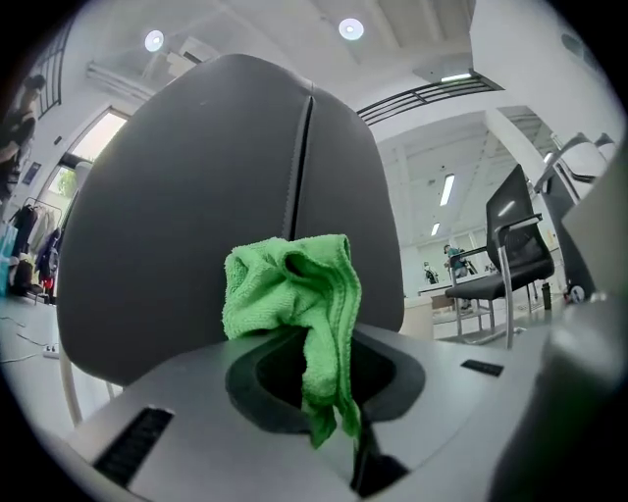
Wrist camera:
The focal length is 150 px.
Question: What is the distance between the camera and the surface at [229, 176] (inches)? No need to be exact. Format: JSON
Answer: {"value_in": 4}

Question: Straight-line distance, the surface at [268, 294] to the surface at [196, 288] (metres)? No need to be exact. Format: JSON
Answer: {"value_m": 0.05}

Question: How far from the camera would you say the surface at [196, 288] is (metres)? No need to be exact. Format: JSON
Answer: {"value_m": 0.07}

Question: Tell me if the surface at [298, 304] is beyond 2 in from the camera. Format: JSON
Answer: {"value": true}

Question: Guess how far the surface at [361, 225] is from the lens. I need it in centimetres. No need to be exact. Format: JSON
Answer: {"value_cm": 16}

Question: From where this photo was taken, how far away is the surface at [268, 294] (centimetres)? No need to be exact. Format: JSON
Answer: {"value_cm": 8}

